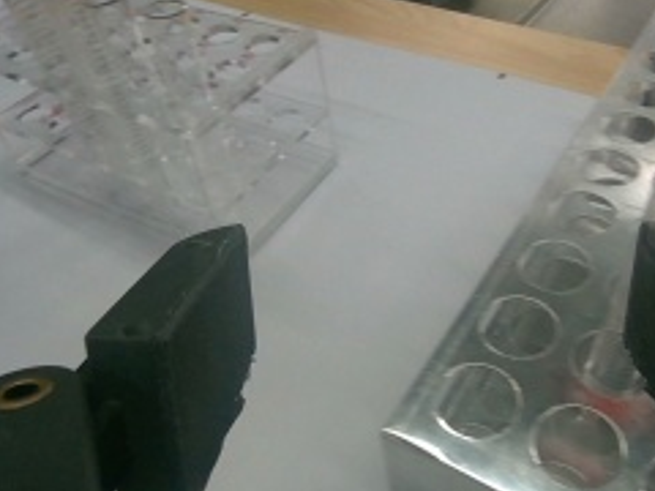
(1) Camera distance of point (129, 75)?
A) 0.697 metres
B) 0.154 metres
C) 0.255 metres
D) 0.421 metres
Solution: C
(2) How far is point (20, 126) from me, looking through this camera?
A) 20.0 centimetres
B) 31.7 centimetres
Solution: B
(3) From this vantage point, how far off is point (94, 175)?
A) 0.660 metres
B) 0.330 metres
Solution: B
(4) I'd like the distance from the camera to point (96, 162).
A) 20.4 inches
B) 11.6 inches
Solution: B
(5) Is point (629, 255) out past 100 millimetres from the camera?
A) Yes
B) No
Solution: A
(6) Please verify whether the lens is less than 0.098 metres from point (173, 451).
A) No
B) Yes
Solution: B
